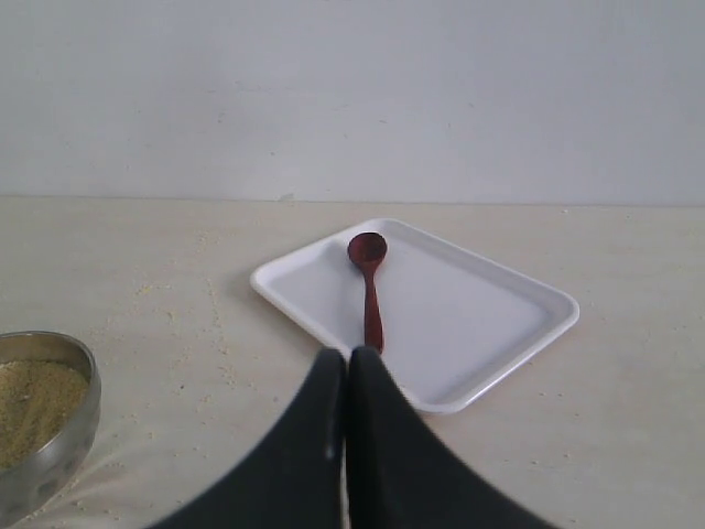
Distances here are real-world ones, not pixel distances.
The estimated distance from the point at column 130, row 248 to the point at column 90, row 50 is twenty-five centimetres.
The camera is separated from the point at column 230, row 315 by fifty centimetres.
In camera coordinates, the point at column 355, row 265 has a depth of fifty-six centimetres.
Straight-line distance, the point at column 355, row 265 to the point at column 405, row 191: seventeen centimetres.
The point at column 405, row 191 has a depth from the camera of sixty-nine centimetres.
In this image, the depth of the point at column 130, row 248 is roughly sixty-three centimetres.
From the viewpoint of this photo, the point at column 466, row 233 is sixty-one centimetres away.
